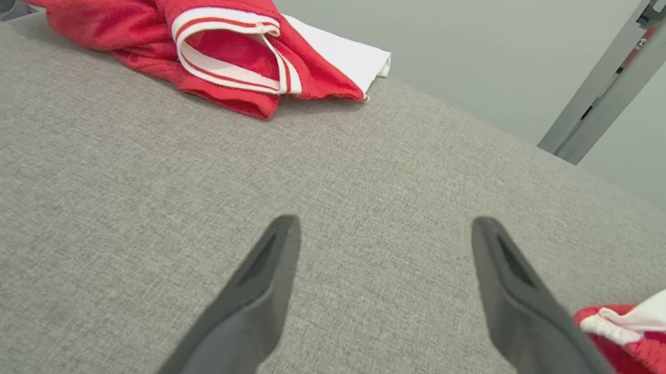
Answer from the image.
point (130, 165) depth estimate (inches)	9
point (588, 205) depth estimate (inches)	13
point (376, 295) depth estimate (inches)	8
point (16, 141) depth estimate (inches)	9
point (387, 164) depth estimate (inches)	11
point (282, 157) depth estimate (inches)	10
